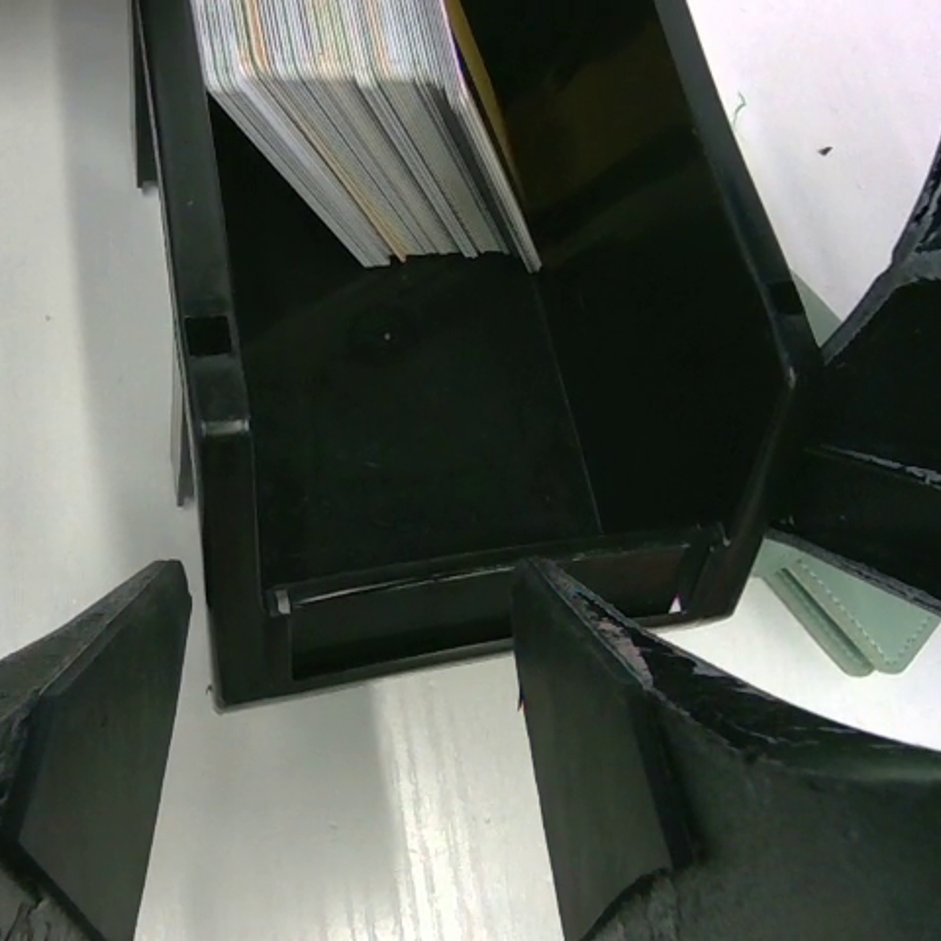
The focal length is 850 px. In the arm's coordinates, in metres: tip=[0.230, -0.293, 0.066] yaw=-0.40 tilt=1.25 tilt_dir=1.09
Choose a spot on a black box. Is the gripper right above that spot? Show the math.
Black box: at (222, 393)
Going straight down, the gripper lands at: (337, 590)
Offset right in the picture: about -0.024 m
Offset up in the picture: about 0.024 m
Picture right, in the arm's axes = (cos(yaw), sin(yaw)) = (cos(-0.40), sin(-0.40)) = (0.921, -0.389)
Picture up, in the arm's axes = (-sin(yaw), cos(yaw)) = (0.389, 0.921)
Move = offset right * picture right + offset up * picture up = -0.024 * (0.921, -0.389) + 0.024 * (0.389, 0.921) = (-0.013, 0.031) m
Goal = tip + move = (0.230, -0.293) + (-0.013, 0.031) = (0.217, -0.262) m
Length of the move = sqrt((-0.013)^2 + 0.031^2) = 0.034 m
Lined up (within 0.02 m)? 0.034 >= 0.02, so no
